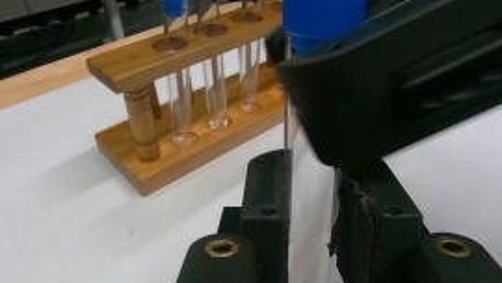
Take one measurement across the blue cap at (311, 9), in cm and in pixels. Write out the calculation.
Real size ≈ 1.3 cm
Opposite edges: (283, 9), (365, 9)
Apparent size = 365 − 283 = 82 px
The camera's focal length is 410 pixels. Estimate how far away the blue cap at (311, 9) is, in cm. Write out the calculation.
Depth = focal length × real size / apparent size = 410 × 1.3 / 82 = 6.5 cm
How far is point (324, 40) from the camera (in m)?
0.064
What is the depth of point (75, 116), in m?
0.335
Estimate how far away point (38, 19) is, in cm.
191.8
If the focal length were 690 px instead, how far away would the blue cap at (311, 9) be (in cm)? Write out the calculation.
Depth = focal length × real size / apparent size = 690 × 1.3 / 82 = 10.9 cm
